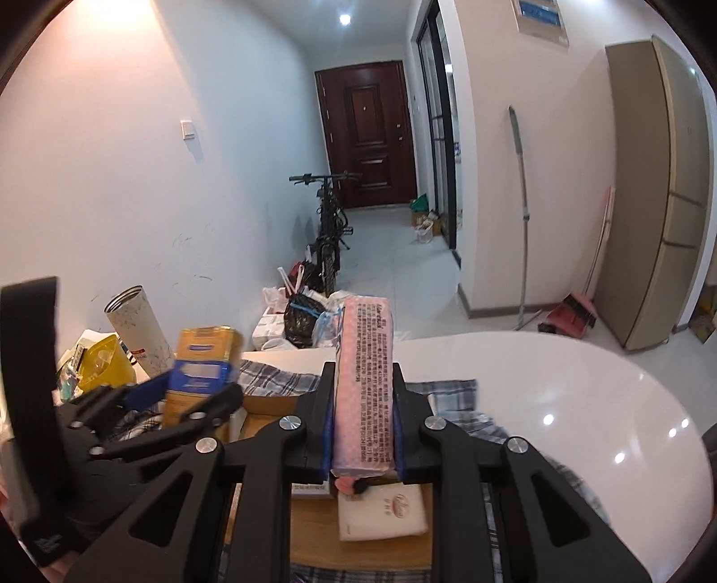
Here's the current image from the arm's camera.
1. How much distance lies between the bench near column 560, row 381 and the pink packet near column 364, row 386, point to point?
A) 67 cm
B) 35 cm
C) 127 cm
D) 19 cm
B
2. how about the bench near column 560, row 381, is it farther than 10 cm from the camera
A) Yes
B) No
A
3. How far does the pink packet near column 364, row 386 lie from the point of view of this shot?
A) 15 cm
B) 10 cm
B
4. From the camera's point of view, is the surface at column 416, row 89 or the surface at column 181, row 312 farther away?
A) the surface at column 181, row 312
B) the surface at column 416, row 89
B
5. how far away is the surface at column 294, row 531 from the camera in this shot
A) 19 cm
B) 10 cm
A
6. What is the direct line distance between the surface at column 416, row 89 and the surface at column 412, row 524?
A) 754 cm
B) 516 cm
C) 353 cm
C
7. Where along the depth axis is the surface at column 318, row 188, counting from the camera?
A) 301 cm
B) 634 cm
A
